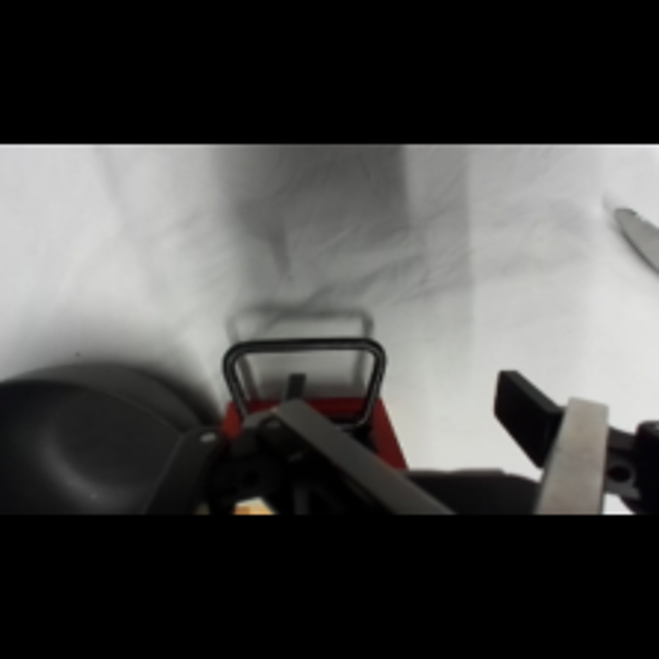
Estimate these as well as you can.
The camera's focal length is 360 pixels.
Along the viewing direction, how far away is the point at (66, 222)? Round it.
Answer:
Approximately 22 cm.
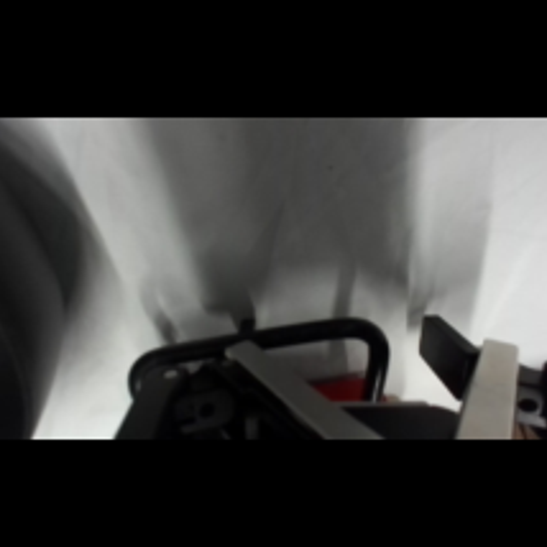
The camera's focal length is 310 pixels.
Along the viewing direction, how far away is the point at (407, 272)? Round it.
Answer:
Approximately 15 cm.
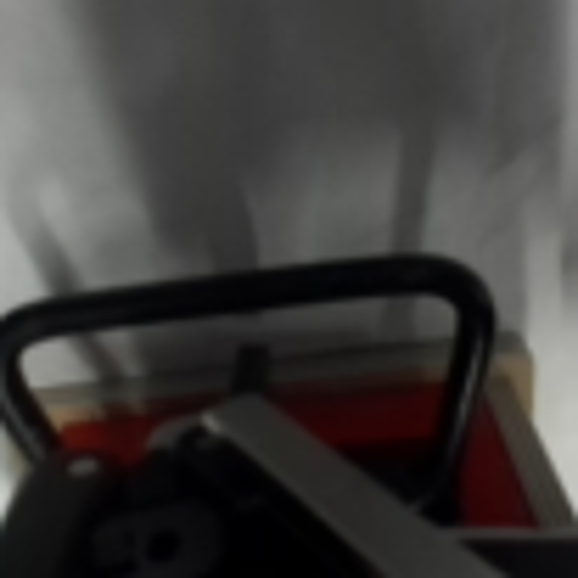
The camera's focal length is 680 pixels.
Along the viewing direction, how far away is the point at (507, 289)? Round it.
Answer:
Approximately 19 cm.
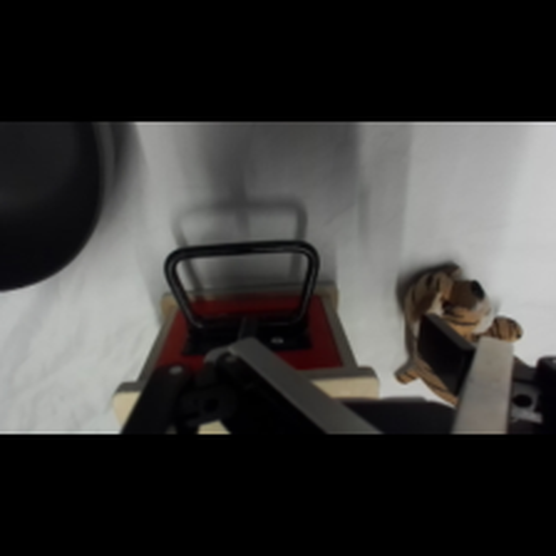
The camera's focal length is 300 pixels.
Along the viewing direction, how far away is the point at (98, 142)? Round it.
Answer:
Approximately 15 cm.
